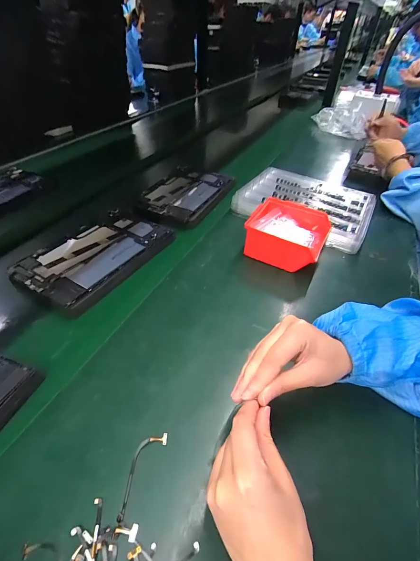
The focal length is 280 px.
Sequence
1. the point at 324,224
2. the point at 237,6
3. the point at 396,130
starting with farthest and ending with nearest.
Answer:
the point at 237,6 → the point at 396,130 → the point at 324,224

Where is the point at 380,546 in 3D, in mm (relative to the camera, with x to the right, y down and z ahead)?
(150, 234, 234)

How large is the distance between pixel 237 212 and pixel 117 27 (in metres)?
0.903

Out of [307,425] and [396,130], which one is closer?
[307,425]

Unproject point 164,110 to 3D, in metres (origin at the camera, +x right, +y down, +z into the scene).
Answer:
(-0.225, -0.842, 1.412)

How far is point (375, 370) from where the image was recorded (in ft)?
0.899

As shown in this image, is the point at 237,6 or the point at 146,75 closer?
the point at 146,75

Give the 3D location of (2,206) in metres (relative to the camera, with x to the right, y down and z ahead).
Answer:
(-0.463, -0.165, 0.629)

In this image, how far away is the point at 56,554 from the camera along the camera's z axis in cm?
22.4

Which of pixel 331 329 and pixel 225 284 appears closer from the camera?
pixel 331 329

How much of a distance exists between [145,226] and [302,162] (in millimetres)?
601

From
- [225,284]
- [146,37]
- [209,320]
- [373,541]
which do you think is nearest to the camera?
[373,541]

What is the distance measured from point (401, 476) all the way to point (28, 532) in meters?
0.356

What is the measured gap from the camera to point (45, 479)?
26.4cm

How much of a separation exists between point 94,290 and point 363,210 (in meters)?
0.578

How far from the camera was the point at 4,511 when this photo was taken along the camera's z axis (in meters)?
0.246

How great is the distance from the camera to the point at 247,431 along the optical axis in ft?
0.676

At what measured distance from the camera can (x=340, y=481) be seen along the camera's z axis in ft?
0.891

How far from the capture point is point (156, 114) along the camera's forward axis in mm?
1397

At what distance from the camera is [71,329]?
39.6 cm

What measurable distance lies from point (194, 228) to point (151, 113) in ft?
3.557

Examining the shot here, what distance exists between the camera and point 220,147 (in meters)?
1.790

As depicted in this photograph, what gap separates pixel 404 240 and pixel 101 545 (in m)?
0.754
